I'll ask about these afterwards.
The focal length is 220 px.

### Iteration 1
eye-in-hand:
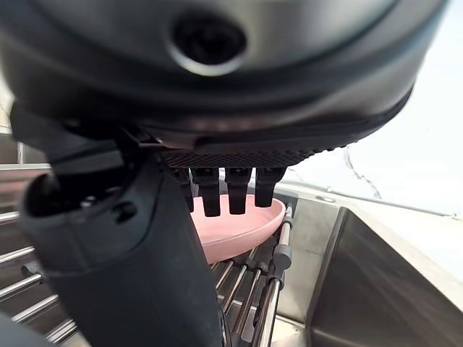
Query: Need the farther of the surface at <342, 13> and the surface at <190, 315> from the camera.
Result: The surface at <190, 315>.
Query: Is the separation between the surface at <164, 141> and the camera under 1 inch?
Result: No.

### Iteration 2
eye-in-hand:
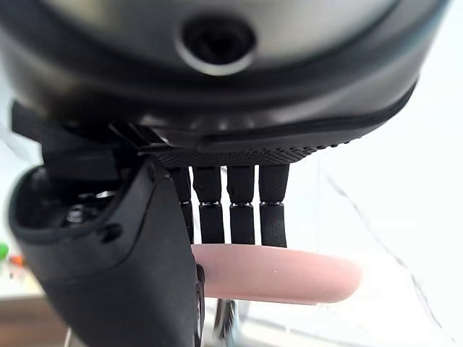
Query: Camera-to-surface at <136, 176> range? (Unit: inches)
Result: Around 2.2 inches.
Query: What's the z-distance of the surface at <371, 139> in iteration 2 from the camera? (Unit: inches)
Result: Around 19.7 inches.
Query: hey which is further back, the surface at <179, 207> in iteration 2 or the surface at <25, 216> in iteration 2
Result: The surface at <179, 207> in iteration 2.
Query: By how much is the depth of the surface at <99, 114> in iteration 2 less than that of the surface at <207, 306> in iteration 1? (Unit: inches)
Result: 0.9 inches.
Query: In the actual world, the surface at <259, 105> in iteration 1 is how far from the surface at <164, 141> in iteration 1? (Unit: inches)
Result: Around 1.1 inches.
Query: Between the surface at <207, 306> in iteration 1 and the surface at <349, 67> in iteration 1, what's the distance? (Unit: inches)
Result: Around 3.2 inches.
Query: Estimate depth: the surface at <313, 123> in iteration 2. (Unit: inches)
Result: Around 2.4 inches.
